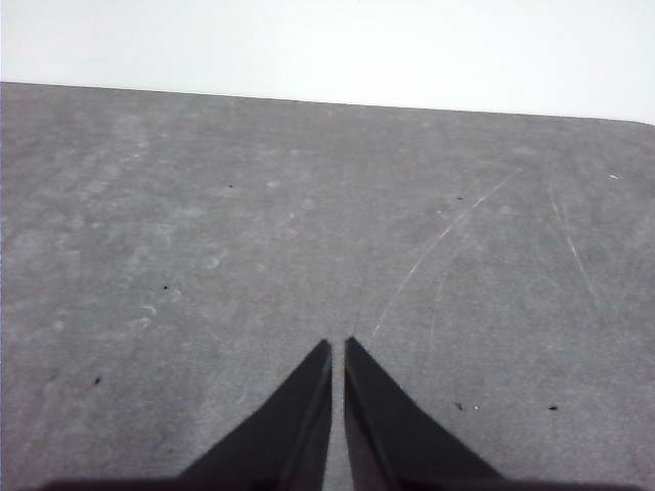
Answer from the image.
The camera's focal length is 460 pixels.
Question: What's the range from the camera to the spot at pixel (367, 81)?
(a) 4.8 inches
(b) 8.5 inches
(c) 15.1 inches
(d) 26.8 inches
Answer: d

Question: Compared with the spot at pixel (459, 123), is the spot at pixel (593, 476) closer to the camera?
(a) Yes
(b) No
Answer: a

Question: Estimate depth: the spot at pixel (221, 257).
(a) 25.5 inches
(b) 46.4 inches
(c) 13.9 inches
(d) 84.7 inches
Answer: c

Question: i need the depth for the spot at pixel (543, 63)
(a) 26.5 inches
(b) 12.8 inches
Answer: a

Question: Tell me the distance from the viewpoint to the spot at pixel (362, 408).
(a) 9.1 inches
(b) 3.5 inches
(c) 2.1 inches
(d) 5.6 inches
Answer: b

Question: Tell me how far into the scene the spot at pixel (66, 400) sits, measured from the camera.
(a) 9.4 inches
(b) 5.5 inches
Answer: a

